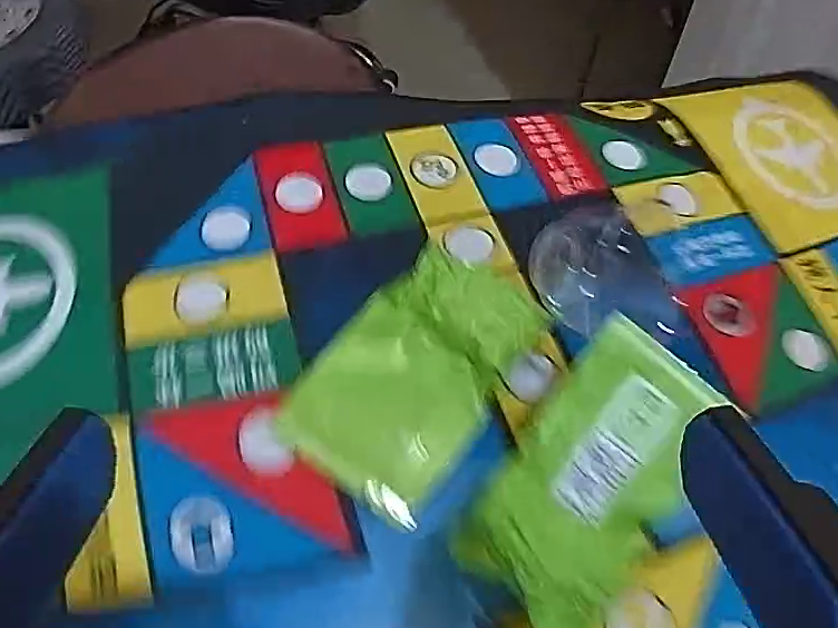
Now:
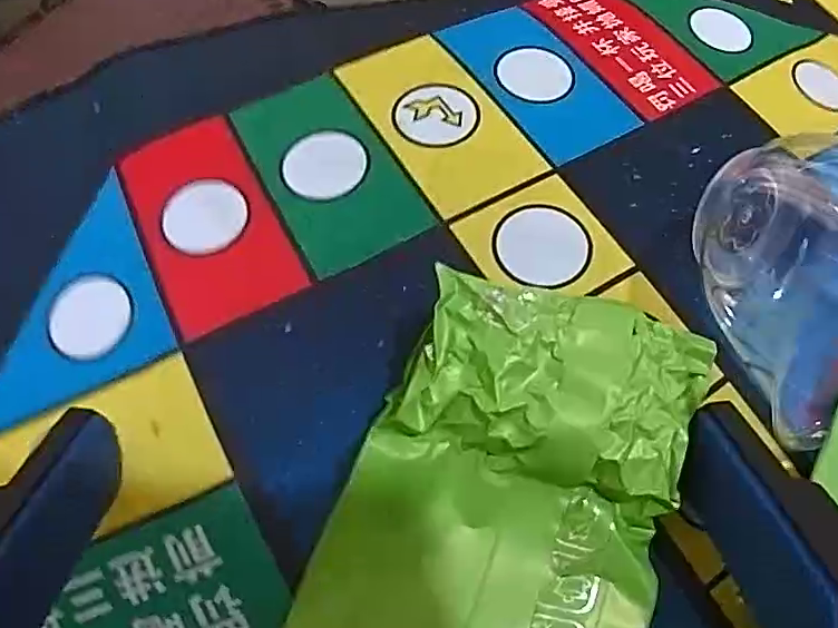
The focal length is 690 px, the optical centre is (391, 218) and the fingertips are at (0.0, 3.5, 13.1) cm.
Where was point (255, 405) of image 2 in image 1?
[308, 285]
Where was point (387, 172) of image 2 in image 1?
[400, 193]
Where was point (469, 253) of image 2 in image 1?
[433, 241]
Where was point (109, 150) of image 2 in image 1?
[250, 145]
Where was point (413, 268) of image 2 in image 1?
[404, 241]
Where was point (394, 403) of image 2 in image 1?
[382, 291]
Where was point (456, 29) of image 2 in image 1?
[460, 124]
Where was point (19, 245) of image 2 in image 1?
[188, 182]
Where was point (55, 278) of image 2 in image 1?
[208, 205]
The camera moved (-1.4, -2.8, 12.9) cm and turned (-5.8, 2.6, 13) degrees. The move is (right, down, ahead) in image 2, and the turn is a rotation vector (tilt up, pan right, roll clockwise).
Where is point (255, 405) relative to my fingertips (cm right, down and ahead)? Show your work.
Match in image 1: (308, 285)
Lens distortion: small
Corrected for the turn = (308, 285) rotated by (5.8, -2.6, -13) degrees = (286, 236)
Disparity in y = 236 - 405 = -169 px
Pixels from centre = 236 - 218 = 18 px
Depth = (focal length × move down - pixels from centre × move ahead) / disparity = (690 × (-2.8) - 18 × 12.9) / (-169) = (-1932 - 232.2) / (-169) = -2164.2 / (-169) = 12.8 cm
Right of the camera ≈ -2.6 cm
Down from the camera ≈ 3.6 cm
From the fingertips = (right, down, depth) - fingertips = (-2.6, 3.6, 12.8) - (0.0, 3.5, 13.1) = (-2.6, 0.1, -0.3) cm
Between the fingers? maybe
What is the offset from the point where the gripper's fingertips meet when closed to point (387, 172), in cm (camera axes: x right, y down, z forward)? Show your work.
Match in image 1: (400, 193)
Lens distortion: small
Corrected for the turn = (400, 193) rotated by (5.8, -2.6, -13) degrees = (355, 125)
Disparity in y = 125 - 172 = -47 px
Pixels from centre = 125 - 218 = -93 px
Depth = (focal length × move down - pixels from centre × move ahead) / disparity = (690 × (-2.8) - (-93) × 12.9) / (-47) = (-1932 - (-1199.7)) / (-47) = -732.3 / (-47) = 15.6 cm
Right of the camera = (x - centre x) × depth / focal length = (387 - 391) × 15.6 / 690 = -0.1 cm
Down from the camera = (y - centre y) × depth / focal length = (172 - 218) × 15.6 / 690 = -1.0 cm
From the fingertips = (right, down, depth) - fingertips = (-0.1, -1.0, 15.6) - (0.0, 3.5, 13.1) = (-0.1, -4.5, 2.5) cm
Between the fingers? no
